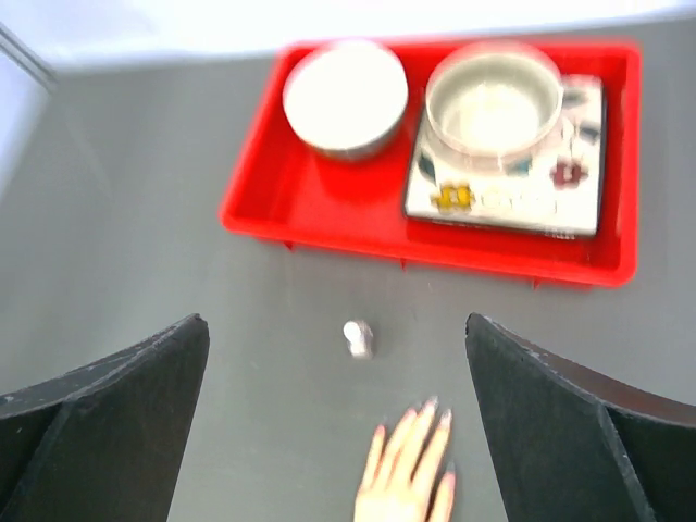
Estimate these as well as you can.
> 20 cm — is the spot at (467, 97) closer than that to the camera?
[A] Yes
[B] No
B
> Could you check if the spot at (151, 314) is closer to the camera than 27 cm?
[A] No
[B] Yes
A
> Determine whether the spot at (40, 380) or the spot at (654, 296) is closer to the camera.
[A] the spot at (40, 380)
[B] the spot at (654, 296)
B
